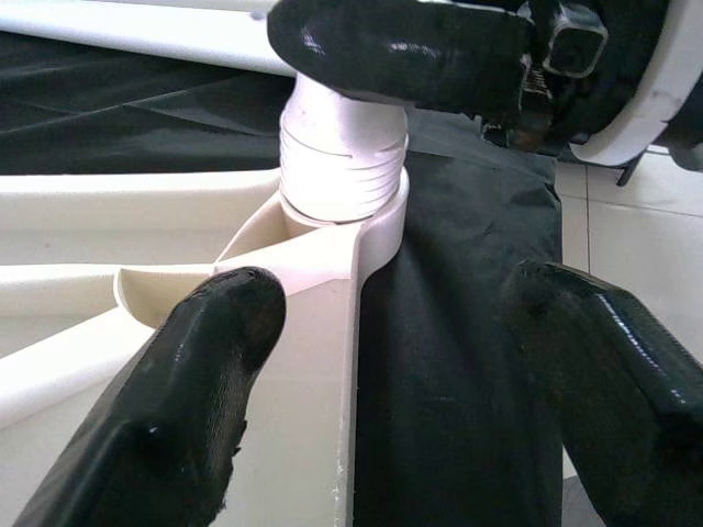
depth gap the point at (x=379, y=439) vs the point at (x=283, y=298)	9 cm
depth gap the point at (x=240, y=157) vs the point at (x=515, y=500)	15 cm
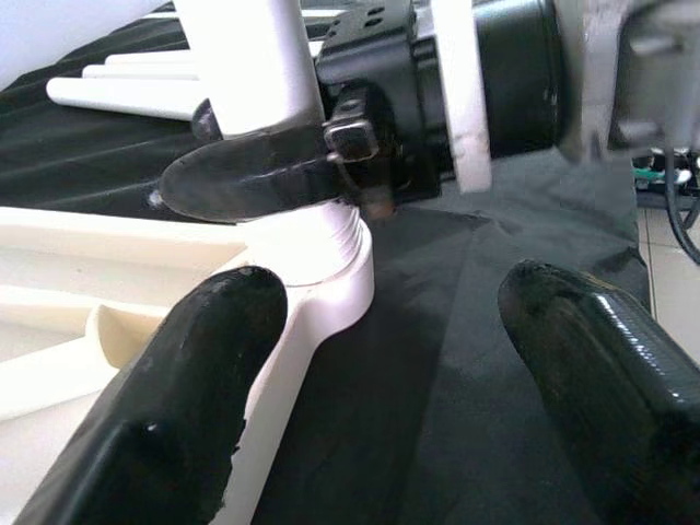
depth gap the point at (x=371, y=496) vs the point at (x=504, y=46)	7 cm
